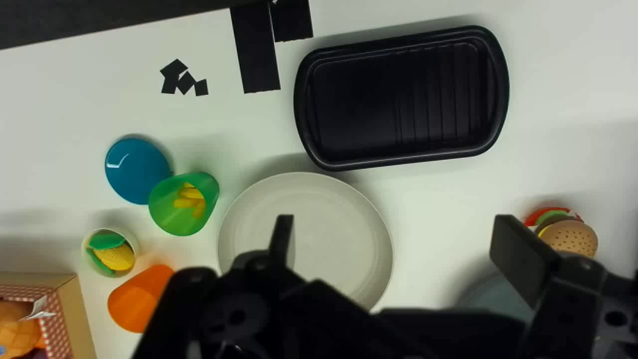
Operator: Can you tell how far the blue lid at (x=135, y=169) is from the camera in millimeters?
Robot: Roughly 526 mm.
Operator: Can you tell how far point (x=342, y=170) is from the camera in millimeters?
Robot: Roughly 480 mm.
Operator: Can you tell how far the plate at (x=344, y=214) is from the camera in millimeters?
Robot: Roughly 512 mm.
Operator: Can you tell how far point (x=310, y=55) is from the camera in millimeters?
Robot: Roughly 448 mm.
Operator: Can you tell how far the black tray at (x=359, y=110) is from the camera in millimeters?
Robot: Roughly 473 mm.
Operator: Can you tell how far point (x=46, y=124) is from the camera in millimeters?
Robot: Roughly 518 mm.
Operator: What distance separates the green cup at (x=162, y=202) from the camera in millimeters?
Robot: It's 464 mm away.
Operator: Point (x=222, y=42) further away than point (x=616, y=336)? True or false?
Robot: True
